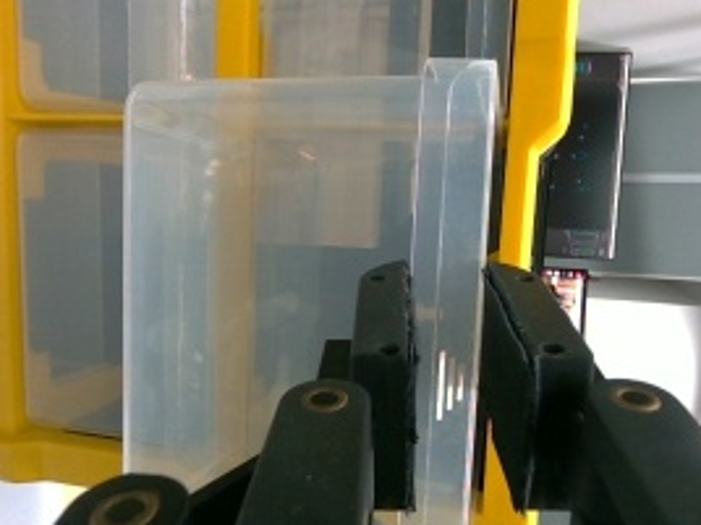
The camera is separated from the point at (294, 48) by 7.4 inches.
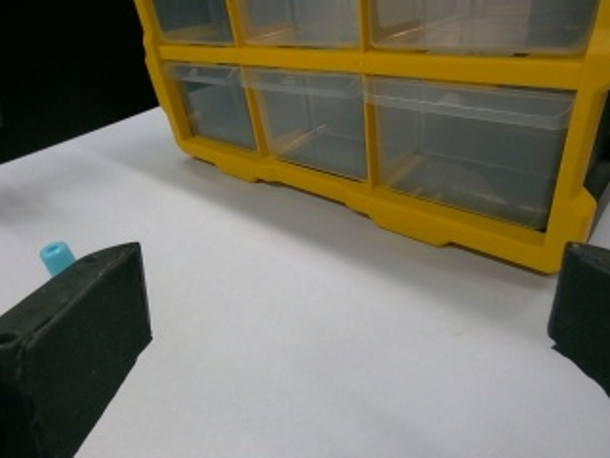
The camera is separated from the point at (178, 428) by 7.6 inches.
